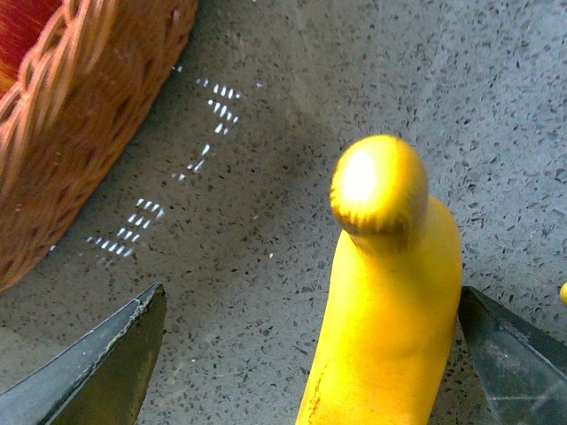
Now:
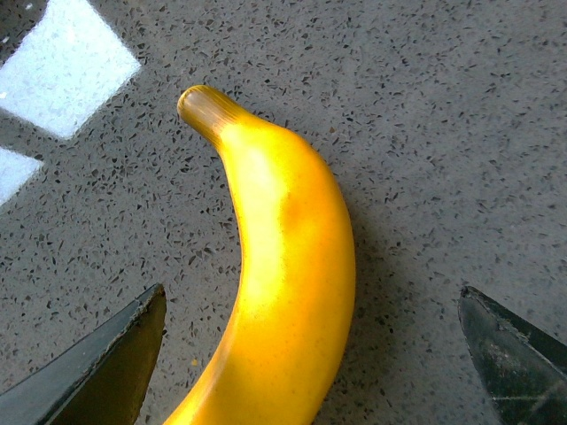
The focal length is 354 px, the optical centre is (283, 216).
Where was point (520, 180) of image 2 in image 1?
out of view
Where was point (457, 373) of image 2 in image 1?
out of view
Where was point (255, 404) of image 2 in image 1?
out of view
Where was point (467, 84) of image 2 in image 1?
out of view
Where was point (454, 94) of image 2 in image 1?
out of view
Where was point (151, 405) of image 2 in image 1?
out of view
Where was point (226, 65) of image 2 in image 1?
out of view
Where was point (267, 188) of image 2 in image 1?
out of view
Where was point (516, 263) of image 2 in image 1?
out of view
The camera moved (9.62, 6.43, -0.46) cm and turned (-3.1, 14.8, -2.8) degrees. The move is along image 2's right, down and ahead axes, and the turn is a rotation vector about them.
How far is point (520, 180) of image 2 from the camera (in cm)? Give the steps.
In image 1: out of view, so can't triangulate
Depth ~ 13.8 cm
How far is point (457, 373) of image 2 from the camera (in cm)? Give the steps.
In image 1: out of view, so can't triangulate
Depth ~ 13.2 cm
